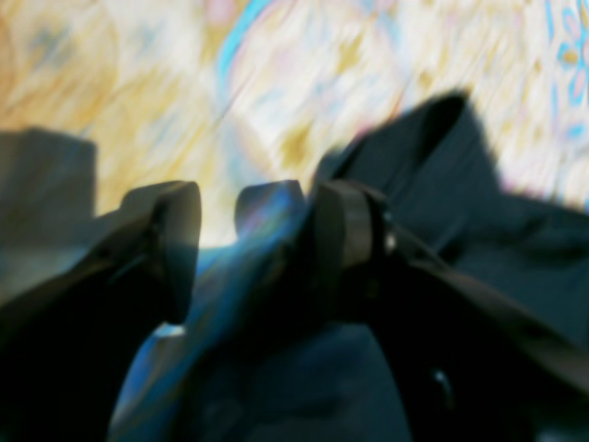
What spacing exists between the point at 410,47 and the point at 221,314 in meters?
0.136

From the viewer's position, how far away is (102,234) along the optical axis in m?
0.104

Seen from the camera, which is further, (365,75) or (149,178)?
(365,75)

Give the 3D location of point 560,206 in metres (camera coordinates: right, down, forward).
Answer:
(0.135, -0.007, 0.179)

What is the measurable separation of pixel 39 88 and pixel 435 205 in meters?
0.151

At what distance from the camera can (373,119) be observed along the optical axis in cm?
14.2

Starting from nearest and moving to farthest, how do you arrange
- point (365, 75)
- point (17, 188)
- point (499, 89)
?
1. point (17, 188)
2. point (365, 75)
3. point (499, 89)

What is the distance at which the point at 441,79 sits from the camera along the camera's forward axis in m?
0.155

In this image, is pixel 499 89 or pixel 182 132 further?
pixel 499 89

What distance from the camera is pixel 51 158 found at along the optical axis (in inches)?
3.82

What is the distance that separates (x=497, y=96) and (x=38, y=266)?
205 mm

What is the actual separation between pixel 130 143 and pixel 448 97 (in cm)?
13.5

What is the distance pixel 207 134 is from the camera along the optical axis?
11.6cm

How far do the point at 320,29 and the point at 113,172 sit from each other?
3.72 inches

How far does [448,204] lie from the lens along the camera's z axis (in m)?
0.151

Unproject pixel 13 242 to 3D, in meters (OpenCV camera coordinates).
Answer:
(-0.085, 0.006, 0.094)

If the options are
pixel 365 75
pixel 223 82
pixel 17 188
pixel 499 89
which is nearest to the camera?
pixel 17 188

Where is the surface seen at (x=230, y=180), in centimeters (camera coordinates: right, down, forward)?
(-2.3, -1.5, 12.0)

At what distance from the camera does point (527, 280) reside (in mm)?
174

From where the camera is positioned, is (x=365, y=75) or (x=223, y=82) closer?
(x=223, y=82)

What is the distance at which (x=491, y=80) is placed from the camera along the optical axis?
6.61 inches

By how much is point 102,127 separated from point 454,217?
143mm

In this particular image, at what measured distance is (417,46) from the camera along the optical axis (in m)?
0.150
